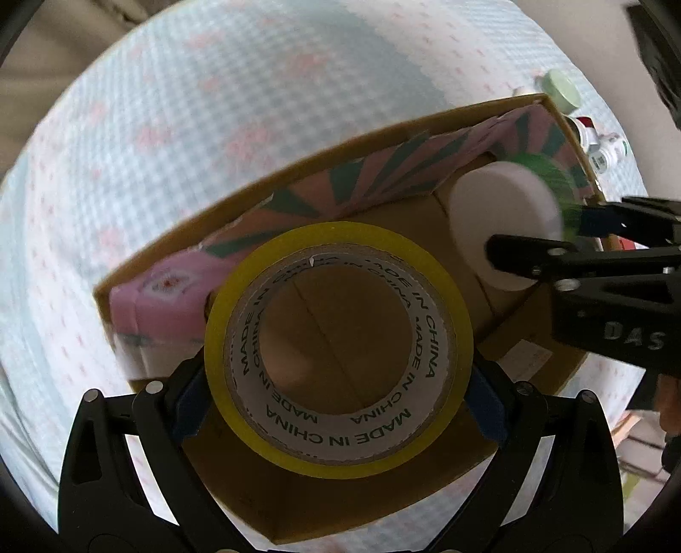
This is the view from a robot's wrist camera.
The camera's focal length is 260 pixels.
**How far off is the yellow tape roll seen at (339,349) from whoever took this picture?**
17.9 cm

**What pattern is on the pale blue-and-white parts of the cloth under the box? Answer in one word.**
Checked

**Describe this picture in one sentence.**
A black gripper holds a roll of yellow tape over an open cardboard box on a patterned cloth, while another black gripper holds a round white-and-green object.

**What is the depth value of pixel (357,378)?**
17.8 cm

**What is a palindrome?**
A palindrome is a word or phrase that reads the same forwards and backwards, such as "level".

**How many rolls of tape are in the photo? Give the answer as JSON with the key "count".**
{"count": 1}

